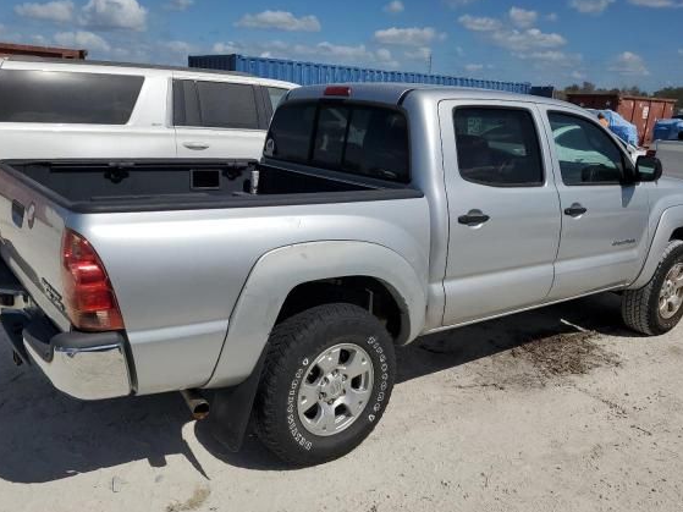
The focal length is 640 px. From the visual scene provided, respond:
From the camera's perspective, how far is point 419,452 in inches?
132

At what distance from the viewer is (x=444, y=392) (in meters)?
4.07

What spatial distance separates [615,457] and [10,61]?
570cm

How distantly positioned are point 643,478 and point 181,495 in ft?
7.47

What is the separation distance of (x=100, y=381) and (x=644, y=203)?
390 cm

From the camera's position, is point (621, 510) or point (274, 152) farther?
point (274, 152)

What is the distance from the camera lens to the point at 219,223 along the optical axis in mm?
2552

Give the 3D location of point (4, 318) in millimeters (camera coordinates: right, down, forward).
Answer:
(-1656, 306, 3117)

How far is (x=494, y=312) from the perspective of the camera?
3.87 metres

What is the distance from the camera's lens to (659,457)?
3464mm

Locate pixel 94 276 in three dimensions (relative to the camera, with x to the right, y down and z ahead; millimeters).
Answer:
(-904, 76, 2336)

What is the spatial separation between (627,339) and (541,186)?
2006mm

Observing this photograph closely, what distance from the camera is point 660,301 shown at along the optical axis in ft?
17.1

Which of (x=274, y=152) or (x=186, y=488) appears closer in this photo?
(x=186, y=488)

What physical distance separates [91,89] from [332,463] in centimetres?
449

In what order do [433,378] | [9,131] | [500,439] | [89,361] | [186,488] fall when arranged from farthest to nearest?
[9,131], [433,378], [500,439], [186,488], [89,361]

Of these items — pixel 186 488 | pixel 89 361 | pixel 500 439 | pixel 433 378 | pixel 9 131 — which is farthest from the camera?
pixel 9 131

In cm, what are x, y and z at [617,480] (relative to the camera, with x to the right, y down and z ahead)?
(137, 112, 322)

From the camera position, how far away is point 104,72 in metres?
6.10

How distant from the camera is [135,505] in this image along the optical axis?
2.81m

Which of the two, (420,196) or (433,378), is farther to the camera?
(433,378)

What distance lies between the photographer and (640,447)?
355 cm

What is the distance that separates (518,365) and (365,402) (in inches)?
68.6
